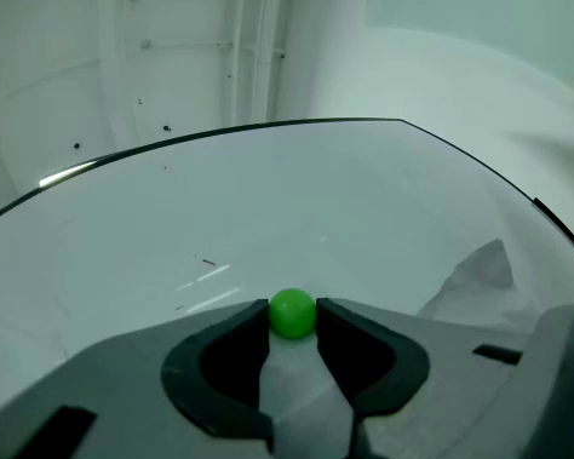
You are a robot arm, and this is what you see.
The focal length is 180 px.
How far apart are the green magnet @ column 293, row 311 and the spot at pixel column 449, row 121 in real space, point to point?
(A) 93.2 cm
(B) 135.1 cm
(B)
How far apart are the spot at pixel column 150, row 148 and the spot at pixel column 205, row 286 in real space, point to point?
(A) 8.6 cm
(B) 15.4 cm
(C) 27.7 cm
(C)
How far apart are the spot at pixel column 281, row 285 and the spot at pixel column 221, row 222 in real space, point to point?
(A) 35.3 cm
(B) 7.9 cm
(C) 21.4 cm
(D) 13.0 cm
(B)
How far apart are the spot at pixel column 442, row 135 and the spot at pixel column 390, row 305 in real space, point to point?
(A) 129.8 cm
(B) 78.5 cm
(A)
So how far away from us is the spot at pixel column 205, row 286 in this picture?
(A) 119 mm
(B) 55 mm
(A)
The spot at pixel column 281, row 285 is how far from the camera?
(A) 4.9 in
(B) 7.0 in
(A)
